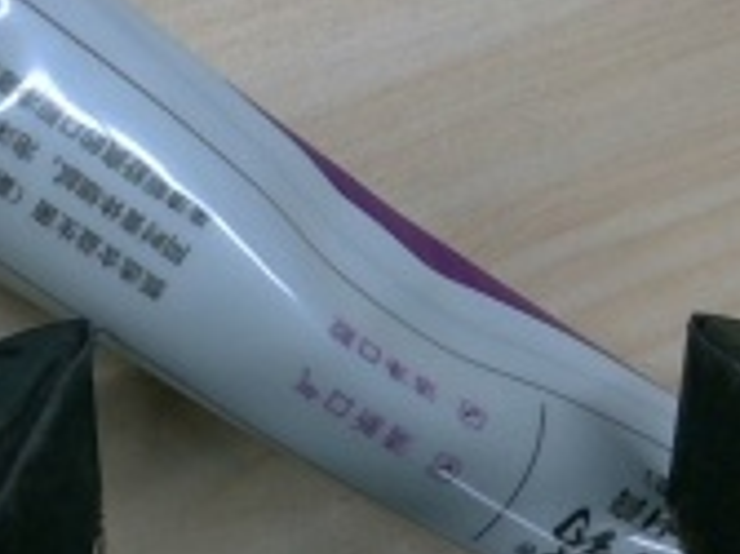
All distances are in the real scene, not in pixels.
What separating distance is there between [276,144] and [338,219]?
1.0 cm

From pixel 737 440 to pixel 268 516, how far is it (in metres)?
0.06

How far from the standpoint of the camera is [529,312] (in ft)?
0.43

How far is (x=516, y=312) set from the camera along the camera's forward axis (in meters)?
0.13

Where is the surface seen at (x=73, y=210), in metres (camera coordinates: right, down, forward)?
(-0.032, -0.007, 0.103)

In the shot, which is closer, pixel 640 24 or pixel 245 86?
pixel 245 86

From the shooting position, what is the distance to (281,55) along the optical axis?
13.1 centimetres

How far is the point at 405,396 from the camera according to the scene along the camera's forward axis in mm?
115

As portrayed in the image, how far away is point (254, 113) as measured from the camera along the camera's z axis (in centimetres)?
10.0

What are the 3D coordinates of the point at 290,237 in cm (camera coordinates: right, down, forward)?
(-0.8, -0.4, 9.5)

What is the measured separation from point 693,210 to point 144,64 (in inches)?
3.60

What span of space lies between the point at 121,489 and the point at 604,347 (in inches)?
2.78

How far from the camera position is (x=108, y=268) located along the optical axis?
4.08 inches

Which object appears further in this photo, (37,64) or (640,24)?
(640,24)

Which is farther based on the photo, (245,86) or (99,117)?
(245,86)

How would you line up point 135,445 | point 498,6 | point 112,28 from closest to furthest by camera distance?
point 112,28 → point 135,445 → point 498,6

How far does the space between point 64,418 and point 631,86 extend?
10.3 centimetres

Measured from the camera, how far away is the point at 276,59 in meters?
0.13

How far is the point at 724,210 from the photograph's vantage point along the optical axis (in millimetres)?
150

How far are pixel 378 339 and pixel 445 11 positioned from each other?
0.06 metres

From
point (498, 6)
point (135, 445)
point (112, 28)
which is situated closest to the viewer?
point (112, 28)

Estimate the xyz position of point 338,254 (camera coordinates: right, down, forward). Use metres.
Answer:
(-0.003, -0.002, 0.098)

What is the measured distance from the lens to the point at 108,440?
11.8cm
